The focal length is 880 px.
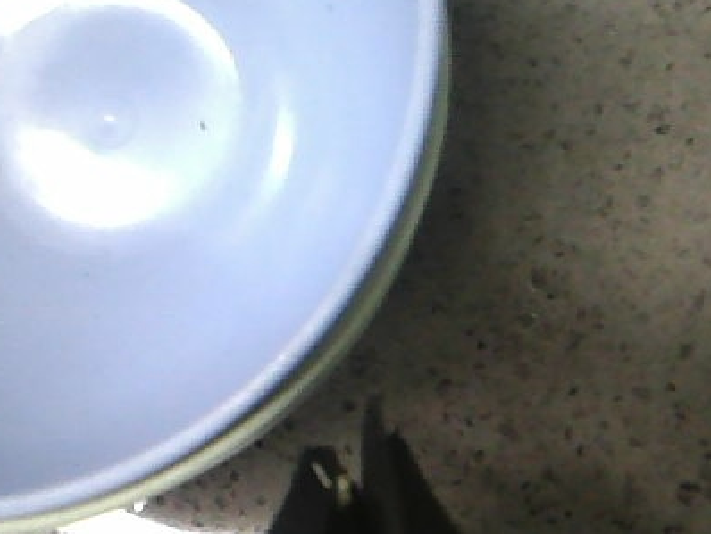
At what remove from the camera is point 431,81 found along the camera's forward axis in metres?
0.11

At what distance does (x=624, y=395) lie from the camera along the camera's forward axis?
16.5cm

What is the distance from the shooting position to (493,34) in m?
0.19

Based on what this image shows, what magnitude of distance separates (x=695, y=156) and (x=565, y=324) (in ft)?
0.14

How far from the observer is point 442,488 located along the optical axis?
165 mm

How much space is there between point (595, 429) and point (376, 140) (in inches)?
2.81

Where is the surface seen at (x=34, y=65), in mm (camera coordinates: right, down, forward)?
(-67, -42, 183)

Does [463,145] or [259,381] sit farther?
[463,145]

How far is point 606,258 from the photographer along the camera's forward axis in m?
0.17

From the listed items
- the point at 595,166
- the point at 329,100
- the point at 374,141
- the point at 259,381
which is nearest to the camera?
the point at 259,381

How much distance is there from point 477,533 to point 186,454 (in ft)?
0.23

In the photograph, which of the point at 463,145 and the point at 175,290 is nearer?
the point at 175,290

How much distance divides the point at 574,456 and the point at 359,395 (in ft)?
0.14

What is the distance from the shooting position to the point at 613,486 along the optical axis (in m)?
0.16

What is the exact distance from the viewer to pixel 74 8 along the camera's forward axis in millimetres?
186

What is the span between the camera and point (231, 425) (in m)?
0.11

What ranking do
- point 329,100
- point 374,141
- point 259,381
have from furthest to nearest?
point 329,100 → point 374,141 → point 259,381

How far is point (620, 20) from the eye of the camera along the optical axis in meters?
0.19

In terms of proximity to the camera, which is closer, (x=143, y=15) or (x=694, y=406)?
(x=694, y=406)

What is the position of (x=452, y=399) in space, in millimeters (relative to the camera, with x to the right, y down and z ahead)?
(19, 25, 170)

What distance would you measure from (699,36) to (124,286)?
12.7cm

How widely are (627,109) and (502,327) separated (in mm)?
52

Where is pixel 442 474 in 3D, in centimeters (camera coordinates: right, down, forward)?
(1.6, 3.9, 16.6)
